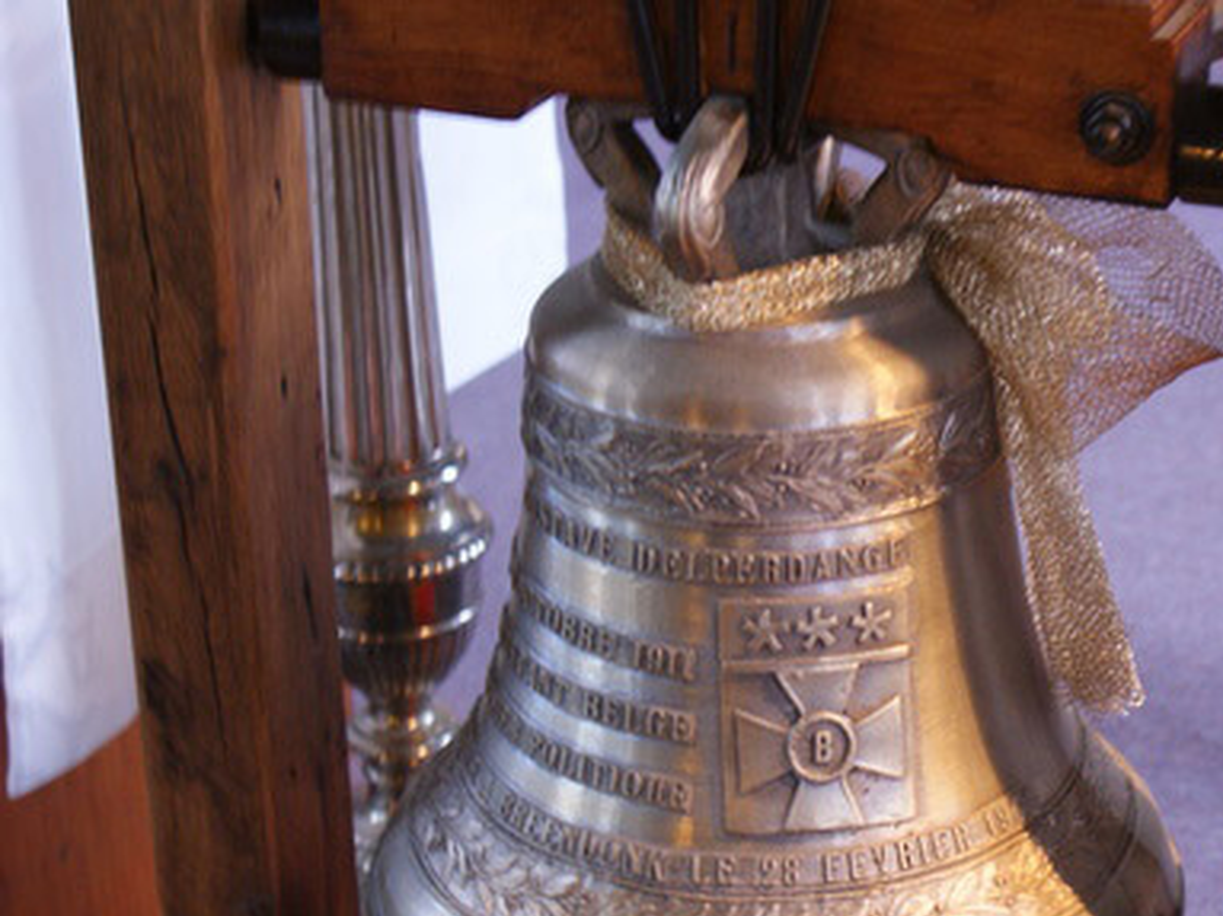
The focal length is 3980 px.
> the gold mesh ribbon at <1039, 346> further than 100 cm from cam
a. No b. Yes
b.
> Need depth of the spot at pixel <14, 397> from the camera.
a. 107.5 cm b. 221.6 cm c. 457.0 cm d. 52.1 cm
b.
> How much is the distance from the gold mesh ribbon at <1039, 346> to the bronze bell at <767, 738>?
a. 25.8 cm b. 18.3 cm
b.
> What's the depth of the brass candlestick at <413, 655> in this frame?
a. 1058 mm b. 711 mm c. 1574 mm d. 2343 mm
d.
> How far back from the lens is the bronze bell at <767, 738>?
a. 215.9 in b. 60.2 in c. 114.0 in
b.
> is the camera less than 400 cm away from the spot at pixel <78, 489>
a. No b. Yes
b.
